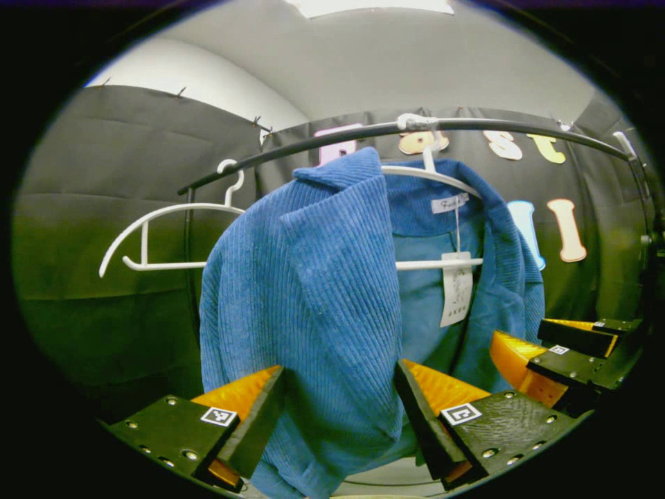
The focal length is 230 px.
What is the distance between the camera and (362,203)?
0.133 meters

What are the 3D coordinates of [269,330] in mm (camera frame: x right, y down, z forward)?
(-43, 62, 138)

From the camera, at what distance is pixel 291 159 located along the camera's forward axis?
108.6cm

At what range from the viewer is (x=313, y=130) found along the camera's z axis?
1085 mm

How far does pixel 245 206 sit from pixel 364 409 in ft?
3.701

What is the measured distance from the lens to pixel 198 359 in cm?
75.0

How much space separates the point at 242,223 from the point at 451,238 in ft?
0.695

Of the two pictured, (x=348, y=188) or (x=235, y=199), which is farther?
(x=235, y=199)

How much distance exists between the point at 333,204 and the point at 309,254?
3.7cm

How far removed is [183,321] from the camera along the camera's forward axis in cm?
75.1

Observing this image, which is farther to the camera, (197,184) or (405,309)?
(197,184)

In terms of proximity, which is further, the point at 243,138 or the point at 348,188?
the point at 243,138

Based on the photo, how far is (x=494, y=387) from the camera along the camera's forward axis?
0.149m

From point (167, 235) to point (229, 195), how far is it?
649 millimetres

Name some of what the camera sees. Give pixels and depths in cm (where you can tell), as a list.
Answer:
- blue corduroy jacket (306,291): 12.4 cm
- white hanger (438,177)
- empty hanger (161,239)
- paper tag (457,287): 21.4 cm
- black rail (375,132): 23.1 cm

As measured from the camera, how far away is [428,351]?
21.0 cm

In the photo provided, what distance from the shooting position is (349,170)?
0.472ft

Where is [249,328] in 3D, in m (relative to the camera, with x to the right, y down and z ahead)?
(-0.054, 0.058, 0.128)
